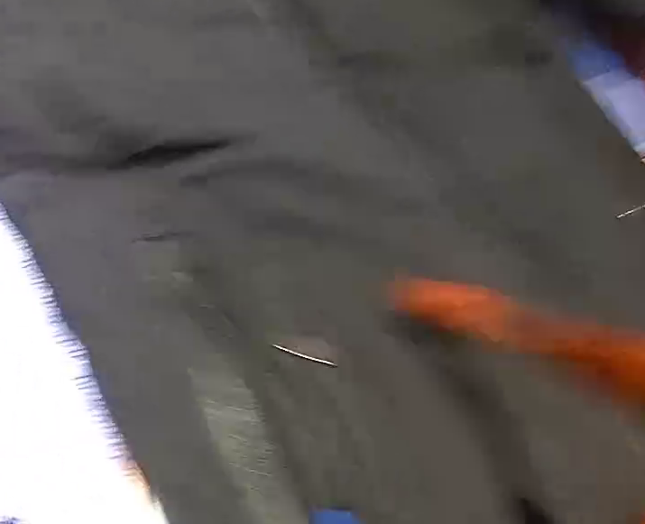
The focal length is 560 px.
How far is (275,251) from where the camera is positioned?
238 millimetres

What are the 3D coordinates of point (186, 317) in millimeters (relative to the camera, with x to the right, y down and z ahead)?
(-56, 23, 221)

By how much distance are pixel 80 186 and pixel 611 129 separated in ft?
1.198

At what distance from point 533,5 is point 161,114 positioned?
0.316 metres

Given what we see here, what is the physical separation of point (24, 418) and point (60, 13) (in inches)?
8.50

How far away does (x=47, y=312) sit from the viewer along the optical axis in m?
0.222

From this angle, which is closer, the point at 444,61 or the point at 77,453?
the point at 77,453

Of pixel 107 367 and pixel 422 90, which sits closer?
pixel 107 367

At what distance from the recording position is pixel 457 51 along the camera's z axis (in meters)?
0.354

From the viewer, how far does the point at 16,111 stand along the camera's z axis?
237 mm

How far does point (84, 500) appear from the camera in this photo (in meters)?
0.195

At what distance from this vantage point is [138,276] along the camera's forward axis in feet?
0.729

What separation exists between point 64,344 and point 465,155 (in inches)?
9.34

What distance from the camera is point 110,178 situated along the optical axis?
9.27 inches

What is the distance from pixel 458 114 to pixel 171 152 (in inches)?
7.03

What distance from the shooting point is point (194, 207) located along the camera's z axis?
0.236 metres

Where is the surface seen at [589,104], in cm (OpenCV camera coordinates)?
(21.0, -12.6, 37.9)

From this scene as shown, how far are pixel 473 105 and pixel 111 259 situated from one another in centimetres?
24.1

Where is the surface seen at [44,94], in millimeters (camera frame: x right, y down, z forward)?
(-130, -89, 241)

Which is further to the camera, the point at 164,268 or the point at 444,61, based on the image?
the point at 444,61

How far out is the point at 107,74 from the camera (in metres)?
0.248
